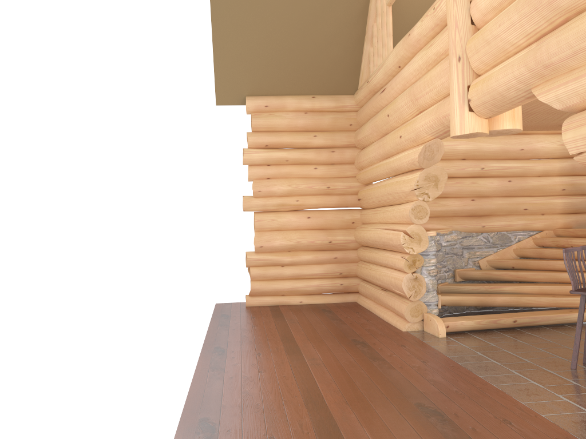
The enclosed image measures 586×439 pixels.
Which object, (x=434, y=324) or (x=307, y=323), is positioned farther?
(x=307, y=323)

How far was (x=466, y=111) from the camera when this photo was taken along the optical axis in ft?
17.9

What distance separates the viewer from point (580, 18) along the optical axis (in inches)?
144

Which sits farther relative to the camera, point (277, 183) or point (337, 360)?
point (277, 183)

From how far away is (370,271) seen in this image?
9.65 m

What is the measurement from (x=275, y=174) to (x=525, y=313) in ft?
17.7

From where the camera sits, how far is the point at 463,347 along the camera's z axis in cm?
665

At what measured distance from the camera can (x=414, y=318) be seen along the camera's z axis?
25.3 feet

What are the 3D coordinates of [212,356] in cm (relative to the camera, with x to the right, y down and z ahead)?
(-105, 177, 657)

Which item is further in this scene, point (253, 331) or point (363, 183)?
point (363, 183)

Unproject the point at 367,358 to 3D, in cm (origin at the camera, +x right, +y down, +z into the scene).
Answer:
(92, 171, 623)

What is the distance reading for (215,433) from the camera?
4109 millimetres

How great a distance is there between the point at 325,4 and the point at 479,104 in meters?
5.37

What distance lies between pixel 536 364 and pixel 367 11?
7014 millimetres

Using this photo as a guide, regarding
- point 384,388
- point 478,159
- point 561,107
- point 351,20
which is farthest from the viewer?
point 351,20

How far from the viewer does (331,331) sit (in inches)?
310

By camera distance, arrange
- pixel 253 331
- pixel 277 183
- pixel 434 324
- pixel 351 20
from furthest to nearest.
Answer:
1. pixel 277 183
2. pixel 351 20
3. pixel 253 331
4. pixel 434 324

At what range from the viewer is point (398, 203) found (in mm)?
8478

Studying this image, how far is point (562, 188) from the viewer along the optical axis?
924 centimetres

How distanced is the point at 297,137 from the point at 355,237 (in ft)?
7.89

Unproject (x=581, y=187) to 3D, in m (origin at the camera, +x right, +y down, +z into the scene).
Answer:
(5.26, -0.59, 9.27)

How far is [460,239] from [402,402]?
506cm

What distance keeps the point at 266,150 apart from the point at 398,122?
333 centimetres
